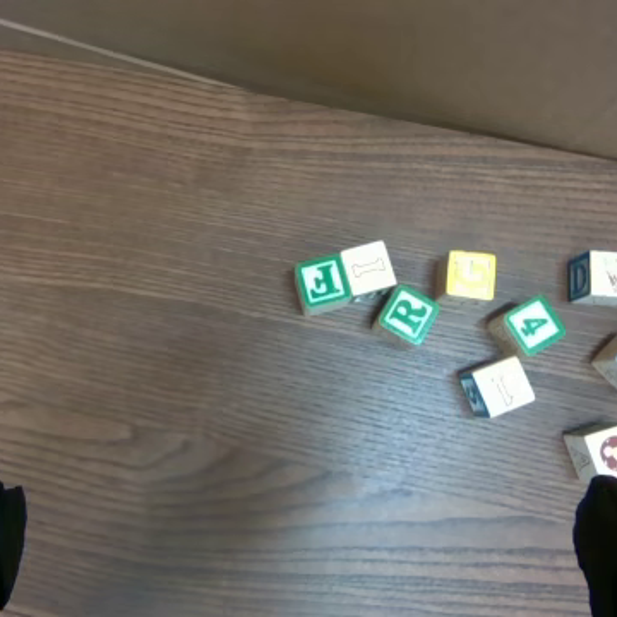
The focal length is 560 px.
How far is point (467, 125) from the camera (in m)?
0.409
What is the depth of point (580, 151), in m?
0.404
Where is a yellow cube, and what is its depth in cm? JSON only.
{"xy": [467, 271], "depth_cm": 35.6}
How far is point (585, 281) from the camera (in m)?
0.363
